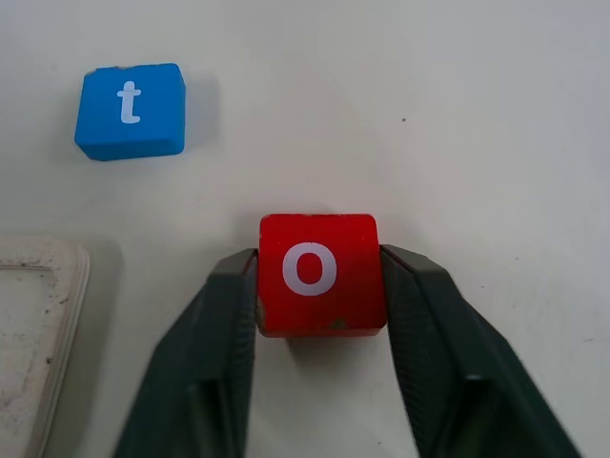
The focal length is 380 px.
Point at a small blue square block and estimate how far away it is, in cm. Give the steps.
Pixel: (132, 107)
Edges: (78, 116), (184, 108)
Size in pixels = √((184 − 78)² + (116 − 108)²) = 106 px
True size ≈ 3.2 cm
Depth = focal length × true size ÷ size in pixels = 380 × 3.2 ÷ 106 = 11.5 cm
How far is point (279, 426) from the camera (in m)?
0.091
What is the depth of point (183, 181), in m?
0.117
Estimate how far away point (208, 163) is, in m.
0.119
